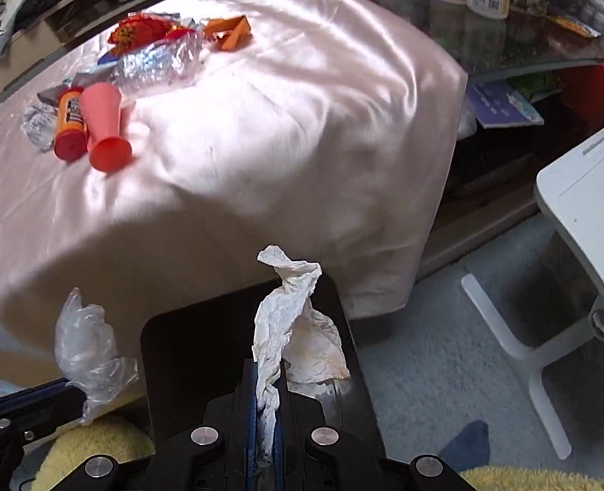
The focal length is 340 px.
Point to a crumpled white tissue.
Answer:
(292, 323)

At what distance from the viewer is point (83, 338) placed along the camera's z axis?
0.421 feet

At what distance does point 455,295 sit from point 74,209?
533mm

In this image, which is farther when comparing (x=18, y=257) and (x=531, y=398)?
(x=531, y=398)

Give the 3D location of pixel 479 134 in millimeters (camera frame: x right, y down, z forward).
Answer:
(232, -148, 380)

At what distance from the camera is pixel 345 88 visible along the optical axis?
200 millimetres

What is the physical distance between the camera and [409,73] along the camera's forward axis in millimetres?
200

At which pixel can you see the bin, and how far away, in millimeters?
(194, 343), 289 millimeters

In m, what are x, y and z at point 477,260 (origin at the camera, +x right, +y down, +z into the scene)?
(0.311, 0.017, 0.541)

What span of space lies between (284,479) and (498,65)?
54.4cm

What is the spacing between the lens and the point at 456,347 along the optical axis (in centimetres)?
47.5

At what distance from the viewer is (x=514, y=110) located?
385 mm

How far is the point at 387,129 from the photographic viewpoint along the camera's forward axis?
0.662 feet

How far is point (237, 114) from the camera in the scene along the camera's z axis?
7.98 inches

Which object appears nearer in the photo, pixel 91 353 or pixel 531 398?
pixel 91 353

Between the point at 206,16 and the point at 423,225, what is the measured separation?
351mm

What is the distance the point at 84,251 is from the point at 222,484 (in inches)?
6.75

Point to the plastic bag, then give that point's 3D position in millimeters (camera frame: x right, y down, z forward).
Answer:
(90, 349), at (-99, 47, 130)

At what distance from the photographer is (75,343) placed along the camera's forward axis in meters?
0.127

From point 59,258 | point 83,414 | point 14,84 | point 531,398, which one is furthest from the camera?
point 14,84
